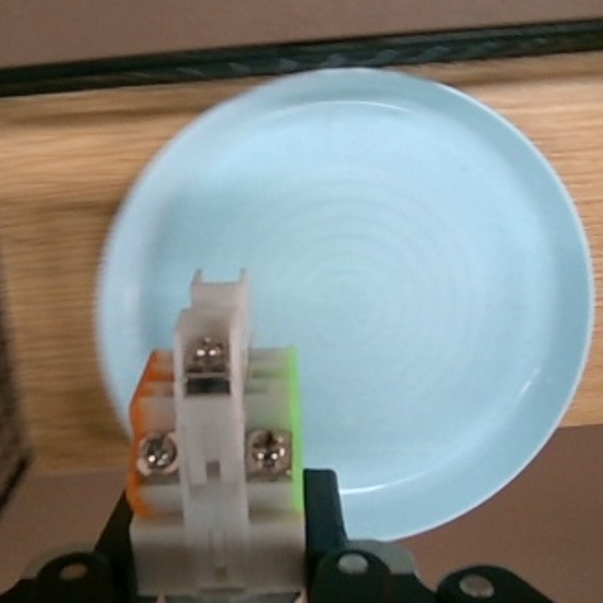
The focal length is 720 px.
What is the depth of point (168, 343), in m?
0.28
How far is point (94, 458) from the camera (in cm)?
29.4
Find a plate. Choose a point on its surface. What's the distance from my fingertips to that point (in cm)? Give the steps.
Where the fingertips would meet: at (233, 512), depth ~ 16.4 cm
Plate: at (406, 235), depth ~ 27.8 cm
Ahead = object depth - fingertip depth = 27.8 - 16.4 = 11.4 cm
Right of the fingertips ~ 6.0 cm
Down from the fingertips ~ -6.5 cm
Straight-line distance = sqrt(ahead**2 + right**2 + down**2) = sqrt(11.4**2 + 6.0**2 + (-6.5)**2) = 14.4 cm
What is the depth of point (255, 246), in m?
0.28
